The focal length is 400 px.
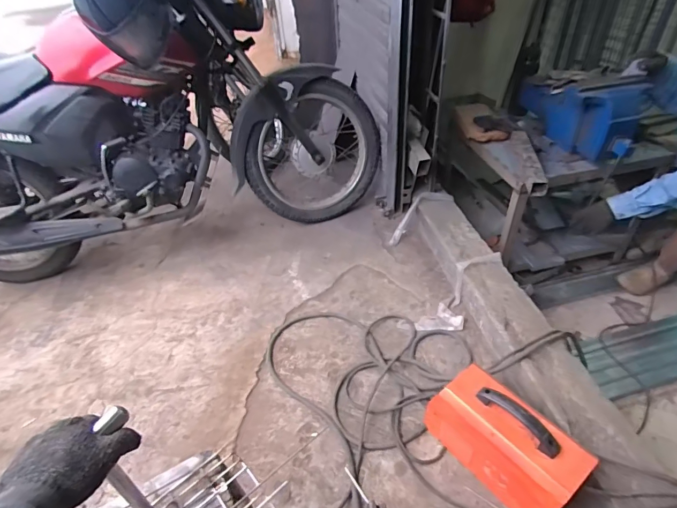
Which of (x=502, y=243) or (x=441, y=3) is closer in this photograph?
(x=441, y=3)

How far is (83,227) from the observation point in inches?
64.47

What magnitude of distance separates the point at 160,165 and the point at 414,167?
96.5 cm

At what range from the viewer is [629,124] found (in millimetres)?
1349

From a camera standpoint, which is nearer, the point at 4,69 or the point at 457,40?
the point at 4,69

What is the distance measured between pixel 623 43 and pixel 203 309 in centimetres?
232.7

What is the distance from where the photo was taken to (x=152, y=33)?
1.201m

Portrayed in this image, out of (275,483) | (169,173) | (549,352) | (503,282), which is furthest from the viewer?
(169,173)

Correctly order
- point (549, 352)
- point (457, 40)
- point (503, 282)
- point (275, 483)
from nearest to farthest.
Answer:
point (275, 483) < point (549, 352) < point (503, 282) < point (457, 40)

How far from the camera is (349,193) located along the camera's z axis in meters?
1.835

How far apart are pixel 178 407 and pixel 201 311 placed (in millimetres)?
407

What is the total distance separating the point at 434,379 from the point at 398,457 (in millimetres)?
262

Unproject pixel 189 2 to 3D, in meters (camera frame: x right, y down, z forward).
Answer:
(-0.475, -0.799, 1.360)

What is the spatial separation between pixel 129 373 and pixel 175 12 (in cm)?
114.5

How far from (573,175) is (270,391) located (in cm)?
130.6

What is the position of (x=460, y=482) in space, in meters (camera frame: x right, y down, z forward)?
(0.298, 0.555, 0.929)

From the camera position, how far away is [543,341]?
1069 mm

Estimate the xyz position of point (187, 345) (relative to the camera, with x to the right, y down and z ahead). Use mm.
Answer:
(-514, 317, 1358)

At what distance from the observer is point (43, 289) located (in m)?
1.714

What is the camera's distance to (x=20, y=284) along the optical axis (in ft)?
5.651

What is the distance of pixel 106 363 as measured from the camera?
1358 mm

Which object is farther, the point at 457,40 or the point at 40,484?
the point at 457,40

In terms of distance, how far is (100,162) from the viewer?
4.804 ft
